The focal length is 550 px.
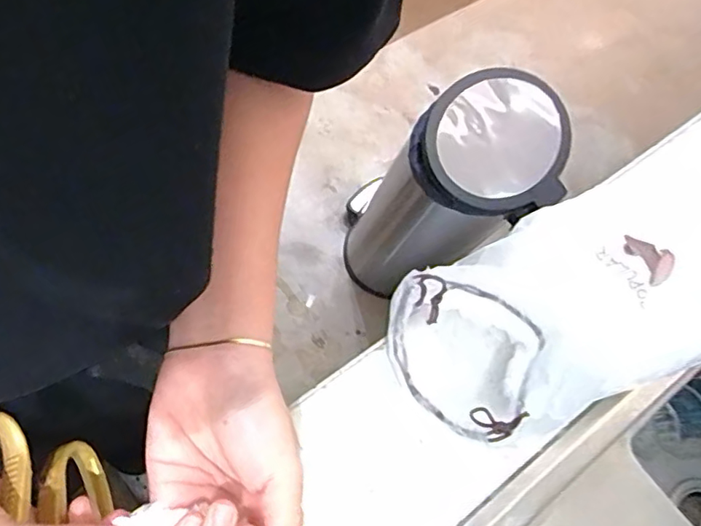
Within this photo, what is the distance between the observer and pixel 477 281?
1.276 ft

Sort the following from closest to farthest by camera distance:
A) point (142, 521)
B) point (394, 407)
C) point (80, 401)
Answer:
point (142, 521) → point (80, 401) → point (394, 407)

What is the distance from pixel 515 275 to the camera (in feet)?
1.286

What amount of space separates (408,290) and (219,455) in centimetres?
18.7

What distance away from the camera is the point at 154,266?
0.198 metres

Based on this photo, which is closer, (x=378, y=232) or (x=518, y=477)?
(x=518, y=477)

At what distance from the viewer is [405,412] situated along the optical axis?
14.93 inches

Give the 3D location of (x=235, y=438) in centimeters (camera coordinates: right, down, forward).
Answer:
(-5.0, 7.5, 22.7)

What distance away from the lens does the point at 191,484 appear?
23.4 cm

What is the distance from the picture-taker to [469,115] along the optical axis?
100.4 centimetres

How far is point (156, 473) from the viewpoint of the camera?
23.0 centimetres

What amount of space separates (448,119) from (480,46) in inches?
32.91

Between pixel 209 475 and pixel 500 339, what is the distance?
25.0cm

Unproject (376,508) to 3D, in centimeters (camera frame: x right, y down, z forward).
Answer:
(1.5, 15.6, 35.1)

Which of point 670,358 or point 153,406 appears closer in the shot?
point 153,406

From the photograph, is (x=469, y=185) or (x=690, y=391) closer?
(x=690, y=391)

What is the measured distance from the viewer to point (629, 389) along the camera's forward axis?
15.58 inches

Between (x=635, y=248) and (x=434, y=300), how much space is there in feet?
0.411

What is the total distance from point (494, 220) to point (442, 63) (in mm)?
811

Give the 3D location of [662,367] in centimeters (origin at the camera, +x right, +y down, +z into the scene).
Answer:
(19.7, 6.9, 40.0)

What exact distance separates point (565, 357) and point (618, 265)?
81 millimetres

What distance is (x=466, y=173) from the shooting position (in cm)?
95.1

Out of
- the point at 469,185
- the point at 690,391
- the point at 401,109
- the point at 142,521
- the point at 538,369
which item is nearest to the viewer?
the point at 142,521
